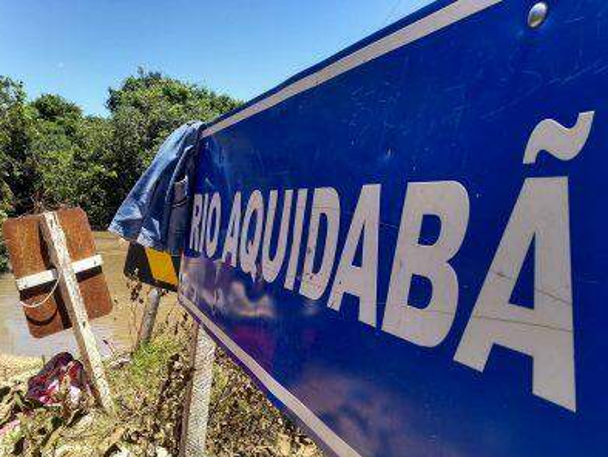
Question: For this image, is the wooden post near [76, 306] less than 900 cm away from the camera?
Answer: Yes

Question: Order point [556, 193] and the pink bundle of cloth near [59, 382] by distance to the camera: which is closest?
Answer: Point [556, 193]

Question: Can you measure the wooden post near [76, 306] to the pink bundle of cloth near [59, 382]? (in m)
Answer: 0.434 m

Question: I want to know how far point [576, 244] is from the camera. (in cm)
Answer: 139.8 cm

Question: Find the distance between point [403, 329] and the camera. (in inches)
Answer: 61.2 in

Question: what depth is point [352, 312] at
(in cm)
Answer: 163.9 cm

